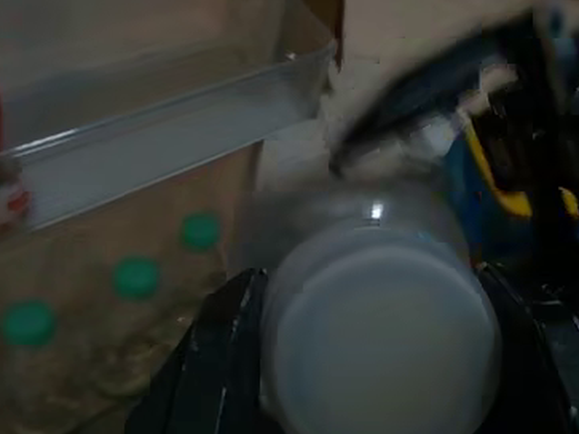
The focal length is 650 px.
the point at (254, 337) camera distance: 93 millimetres
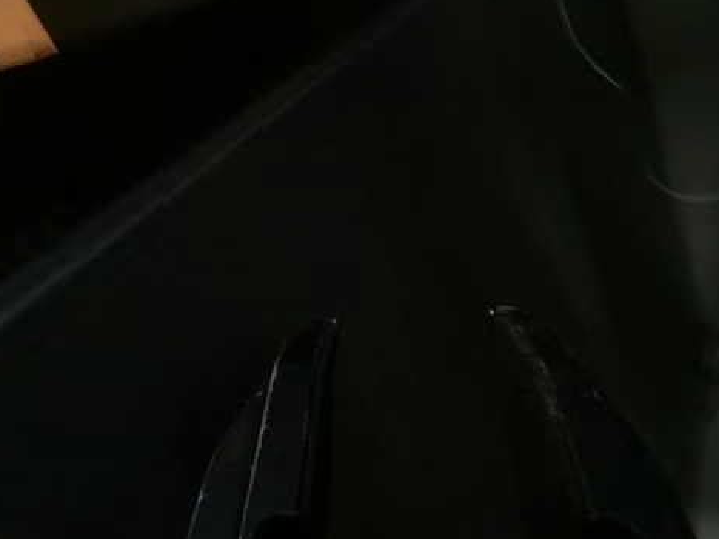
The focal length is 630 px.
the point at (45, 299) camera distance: 106 millimetres
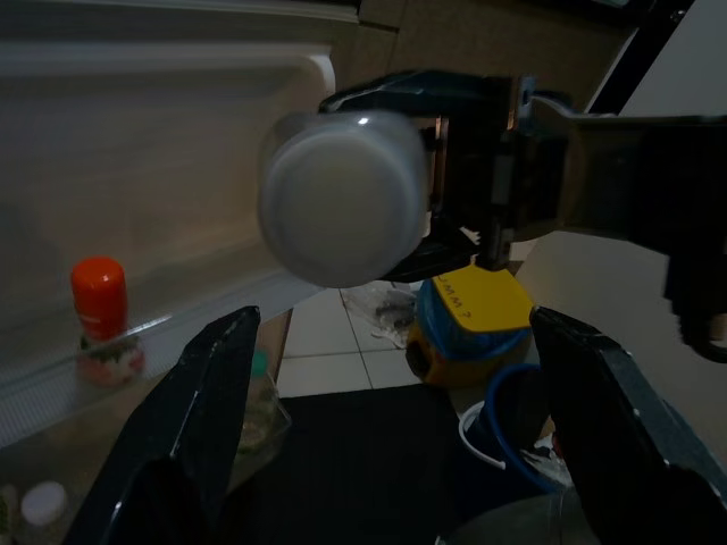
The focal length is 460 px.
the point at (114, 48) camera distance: 277 millimetres
